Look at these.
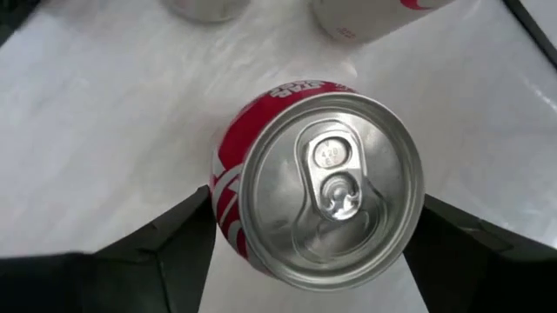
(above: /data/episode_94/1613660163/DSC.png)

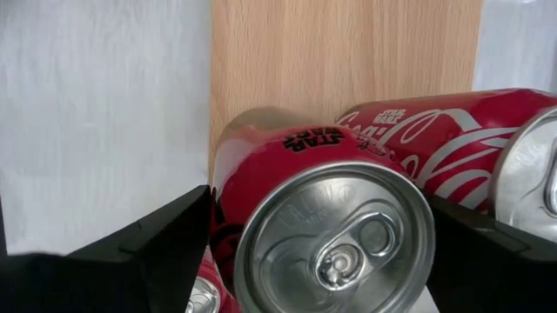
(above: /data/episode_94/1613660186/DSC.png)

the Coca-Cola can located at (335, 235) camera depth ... 3 inches
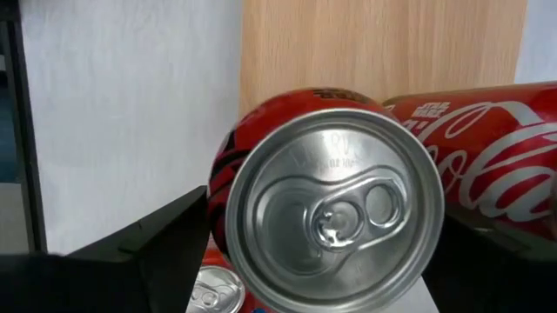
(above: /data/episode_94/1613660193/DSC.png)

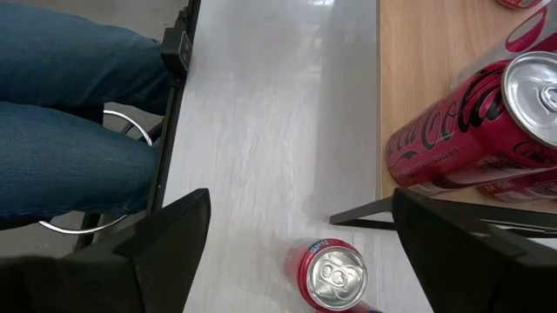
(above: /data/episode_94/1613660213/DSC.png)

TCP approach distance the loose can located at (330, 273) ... 4 inches
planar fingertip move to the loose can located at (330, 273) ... right by 1 inch; down by 5 inches
